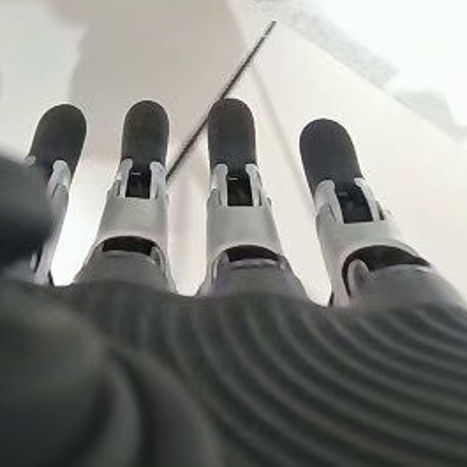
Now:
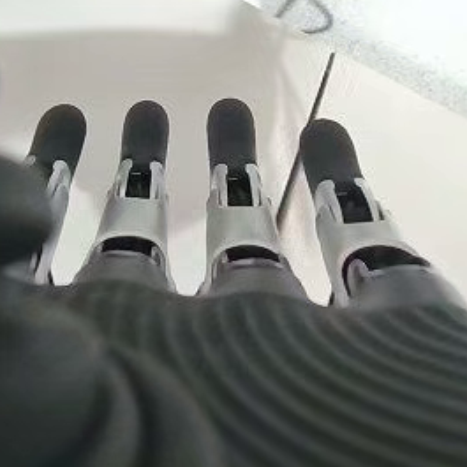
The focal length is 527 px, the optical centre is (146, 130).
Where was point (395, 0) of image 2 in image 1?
out of view
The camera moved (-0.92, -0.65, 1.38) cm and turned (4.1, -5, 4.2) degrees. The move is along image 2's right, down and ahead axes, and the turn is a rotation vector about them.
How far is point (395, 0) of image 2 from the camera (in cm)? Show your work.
Same point in image 1: out of view, so can't triangulate
Depth ≈ 51.3 cm
